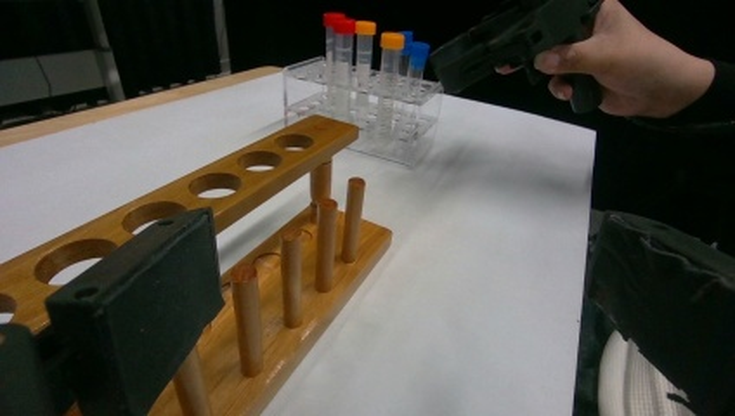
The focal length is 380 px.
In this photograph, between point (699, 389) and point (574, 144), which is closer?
point (699, 389)

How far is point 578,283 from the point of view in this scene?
26.1 centimetres

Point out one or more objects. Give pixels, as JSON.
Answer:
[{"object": "wooden rack", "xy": [260, 170]}]

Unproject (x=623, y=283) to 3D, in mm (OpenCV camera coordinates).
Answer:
(54, 16, 79)

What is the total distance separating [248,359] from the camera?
161mm

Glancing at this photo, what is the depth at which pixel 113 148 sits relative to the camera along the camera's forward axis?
1.212 feet

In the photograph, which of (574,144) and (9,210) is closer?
(9,210)

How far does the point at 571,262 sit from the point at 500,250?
0.052m

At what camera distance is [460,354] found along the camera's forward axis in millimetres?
206

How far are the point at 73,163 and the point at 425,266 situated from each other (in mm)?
326

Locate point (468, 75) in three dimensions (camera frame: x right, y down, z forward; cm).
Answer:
(8.2, -10.7, 30.2)

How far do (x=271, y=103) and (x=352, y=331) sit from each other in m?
0.393

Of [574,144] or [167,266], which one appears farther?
[574,144]

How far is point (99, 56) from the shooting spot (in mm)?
1523

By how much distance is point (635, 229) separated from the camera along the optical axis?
0.248 feet

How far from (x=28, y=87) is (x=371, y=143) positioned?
1690 mm

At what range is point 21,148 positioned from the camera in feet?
1.161

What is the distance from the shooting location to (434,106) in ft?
1.386
